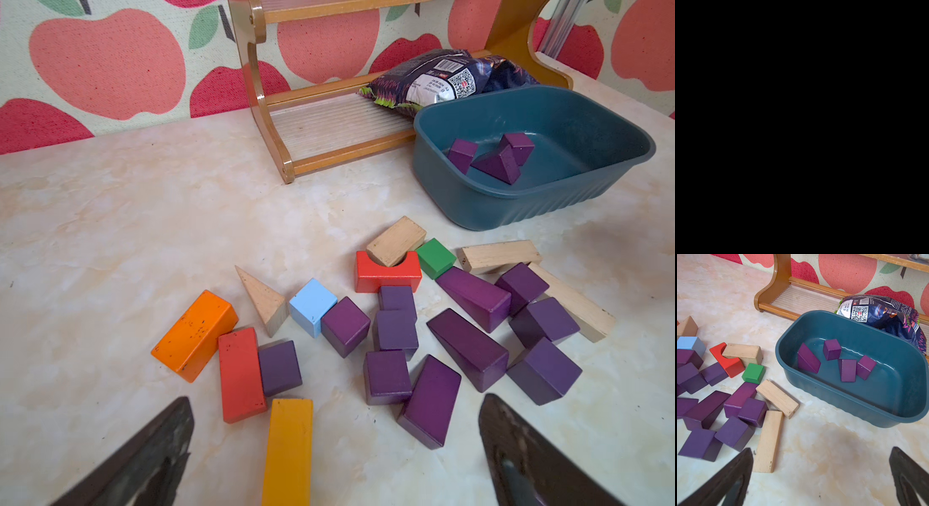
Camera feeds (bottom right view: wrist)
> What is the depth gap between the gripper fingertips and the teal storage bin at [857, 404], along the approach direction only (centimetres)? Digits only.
9.0
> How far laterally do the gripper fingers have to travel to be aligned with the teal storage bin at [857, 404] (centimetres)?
right: 4.8
